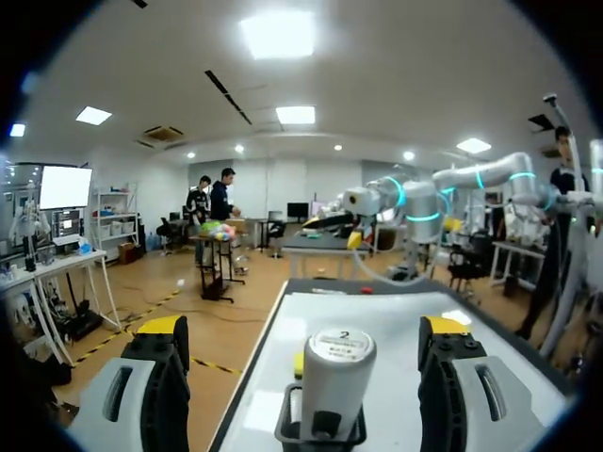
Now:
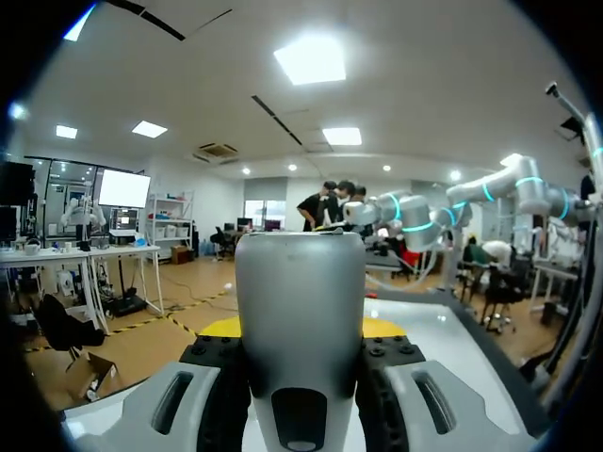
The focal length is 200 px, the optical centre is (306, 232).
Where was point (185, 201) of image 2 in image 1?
[129, 193]
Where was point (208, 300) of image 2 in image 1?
[163, 303]
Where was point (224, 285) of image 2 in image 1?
[177, 283]
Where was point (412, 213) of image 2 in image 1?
[420, 202]
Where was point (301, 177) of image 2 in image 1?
[247, 159]
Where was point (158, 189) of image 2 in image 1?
[101, 182]
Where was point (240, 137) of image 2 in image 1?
[187, 118]
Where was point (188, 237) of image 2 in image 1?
[134, 232]
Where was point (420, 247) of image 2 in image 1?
[428, 237]
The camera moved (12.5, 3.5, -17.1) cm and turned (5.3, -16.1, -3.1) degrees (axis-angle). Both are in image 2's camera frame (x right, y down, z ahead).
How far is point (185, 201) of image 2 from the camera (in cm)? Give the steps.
Match in image 1: (129, 193)
Lens distortion: too large to triangulate
Depth by eye ≈ 422.4 cm
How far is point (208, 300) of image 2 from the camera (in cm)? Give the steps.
Match in image 1: (163, 303)
Lens distortion: too large to triangulate
Depth by eye ≈ 222.1 cm
